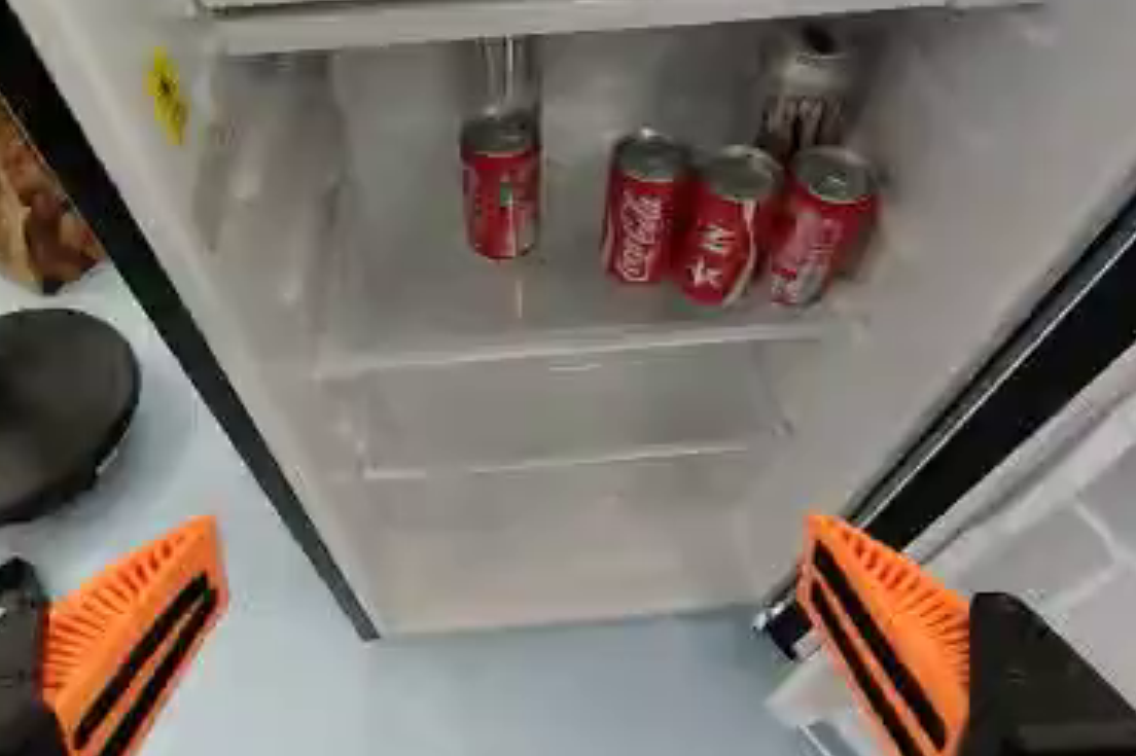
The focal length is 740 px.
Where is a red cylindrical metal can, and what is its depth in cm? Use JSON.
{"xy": [649, 165], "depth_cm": 48.1}
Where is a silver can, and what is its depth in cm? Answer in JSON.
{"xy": [816, 63], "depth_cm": 45.8}
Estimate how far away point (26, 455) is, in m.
0.830
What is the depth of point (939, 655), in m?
0.127
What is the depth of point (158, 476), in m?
0.904
